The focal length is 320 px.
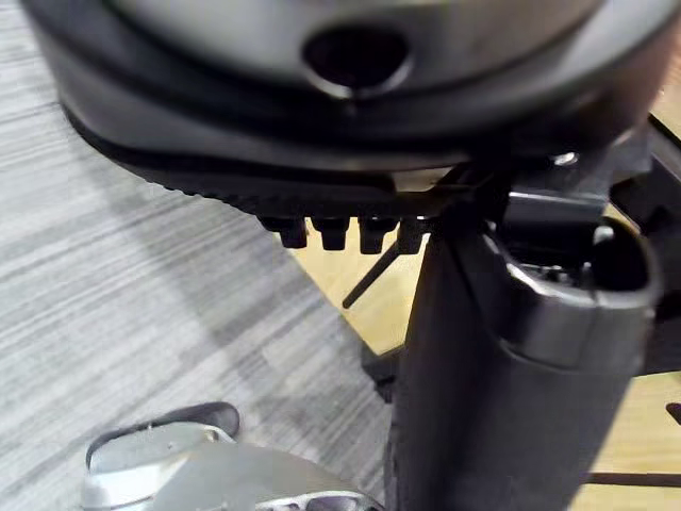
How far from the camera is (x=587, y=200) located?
5.1 cm

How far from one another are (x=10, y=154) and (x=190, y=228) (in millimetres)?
327

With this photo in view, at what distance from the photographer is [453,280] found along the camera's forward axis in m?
0.06

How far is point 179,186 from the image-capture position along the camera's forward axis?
0.214 feet

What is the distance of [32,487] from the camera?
41.7 cm

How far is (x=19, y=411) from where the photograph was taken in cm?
43.9

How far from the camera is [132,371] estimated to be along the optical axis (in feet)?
1.64

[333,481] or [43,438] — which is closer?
[333,481]

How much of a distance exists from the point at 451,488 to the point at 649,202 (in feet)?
0.63

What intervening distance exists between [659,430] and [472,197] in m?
0.32

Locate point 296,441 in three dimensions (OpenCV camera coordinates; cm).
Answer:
(-10.0, 28.7, 54.4)

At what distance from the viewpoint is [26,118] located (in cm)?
57.1

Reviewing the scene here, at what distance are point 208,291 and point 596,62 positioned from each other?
617 millimetres

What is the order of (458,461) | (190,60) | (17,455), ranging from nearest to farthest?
(190,60) < (458,461) < (17,455)

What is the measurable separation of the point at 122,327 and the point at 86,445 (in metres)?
0.17

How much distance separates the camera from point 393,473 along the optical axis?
0.292 feet

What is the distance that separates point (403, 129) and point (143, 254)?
2.105 feet

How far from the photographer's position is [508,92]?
0.04m

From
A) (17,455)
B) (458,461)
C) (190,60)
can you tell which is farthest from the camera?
(17,455)

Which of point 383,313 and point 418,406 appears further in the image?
point 383,313

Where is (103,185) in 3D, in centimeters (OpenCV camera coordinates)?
(-46.0, -16.1, 57.9)

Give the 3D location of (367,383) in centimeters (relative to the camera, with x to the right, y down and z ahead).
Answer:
(2.5, 21.5, 61.7)

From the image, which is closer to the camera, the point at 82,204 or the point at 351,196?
the point at 351,196
